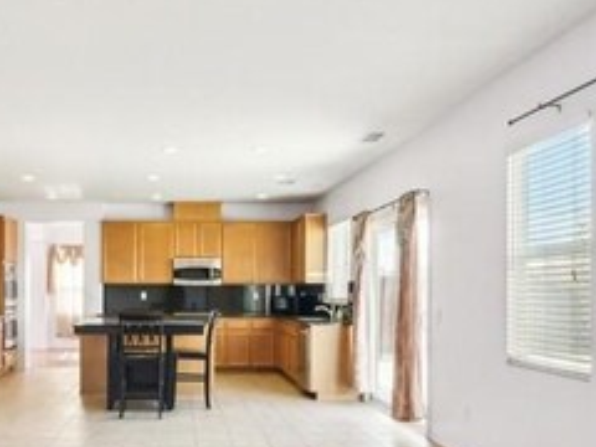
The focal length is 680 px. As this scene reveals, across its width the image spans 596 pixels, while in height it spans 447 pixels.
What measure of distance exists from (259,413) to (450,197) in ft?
9.27

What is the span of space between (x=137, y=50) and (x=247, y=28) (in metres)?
0.68

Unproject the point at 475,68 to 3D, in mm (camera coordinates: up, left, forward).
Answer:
(954, -1054, 4703)

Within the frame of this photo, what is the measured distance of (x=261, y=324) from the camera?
33.7ft

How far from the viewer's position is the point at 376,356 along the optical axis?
794 cm

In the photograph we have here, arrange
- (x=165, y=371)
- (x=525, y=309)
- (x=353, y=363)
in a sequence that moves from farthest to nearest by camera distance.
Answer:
1. (x=353, y=363)
2. (x=165, y=371)
3. (x=525, y=309)

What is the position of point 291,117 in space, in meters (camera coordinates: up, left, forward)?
(0.82, 0.10, 5.62)

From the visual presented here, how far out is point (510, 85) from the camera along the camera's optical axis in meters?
4.79

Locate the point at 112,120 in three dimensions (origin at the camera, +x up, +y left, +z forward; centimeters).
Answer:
(82, 151, 539)

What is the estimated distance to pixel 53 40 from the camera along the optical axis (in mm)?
3660

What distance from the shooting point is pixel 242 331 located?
10.2m

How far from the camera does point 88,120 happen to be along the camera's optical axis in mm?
5343

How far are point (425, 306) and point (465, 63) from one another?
8.05 feet

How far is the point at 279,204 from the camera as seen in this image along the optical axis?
35.2 ft

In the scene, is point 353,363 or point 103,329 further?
point 353,363

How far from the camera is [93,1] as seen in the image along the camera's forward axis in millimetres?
3220

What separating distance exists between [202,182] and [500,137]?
4438 mm

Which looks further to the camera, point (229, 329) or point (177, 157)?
point (229, 329)

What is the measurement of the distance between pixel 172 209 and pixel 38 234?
411 cm

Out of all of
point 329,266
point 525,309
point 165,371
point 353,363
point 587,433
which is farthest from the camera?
point 329,266

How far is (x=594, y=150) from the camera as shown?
3.88 m

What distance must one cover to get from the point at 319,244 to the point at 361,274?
2.25m
